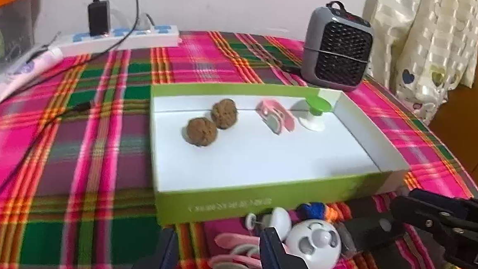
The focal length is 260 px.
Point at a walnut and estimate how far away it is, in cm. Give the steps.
Pixel: (224, 111)
Opposite edges: (218, 101), (231, 126)
Span in the image = √((231 − 218)² + (126 − 101)²) = 28 px
Actual span ≈ 2.7 cm
Distance = focal length × actual span ÷ span in the image = 260 × 2.7 ÷ 28 = 25.1 cm
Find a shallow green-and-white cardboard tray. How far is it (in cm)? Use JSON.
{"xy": [254, 169], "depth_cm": 22.4}
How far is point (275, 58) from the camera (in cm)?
44.7
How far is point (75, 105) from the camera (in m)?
0.265
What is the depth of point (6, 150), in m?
0.201
